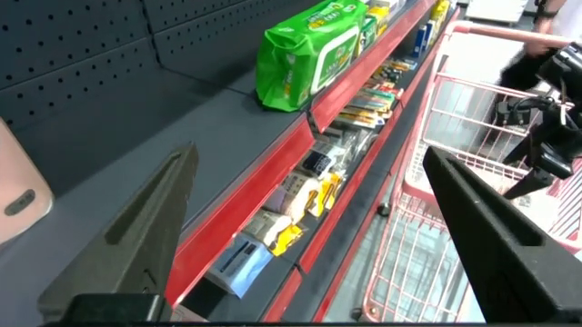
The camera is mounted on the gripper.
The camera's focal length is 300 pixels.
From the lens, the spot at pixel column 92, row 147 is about 38 centimeters away.
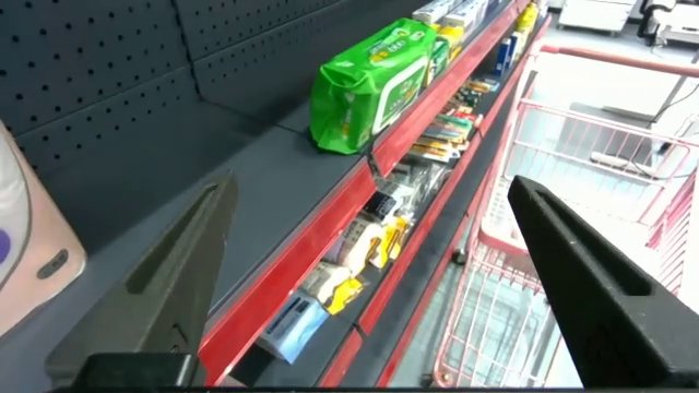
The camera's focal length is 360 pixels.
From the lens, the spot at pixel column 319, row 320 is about 72 centimeters away.
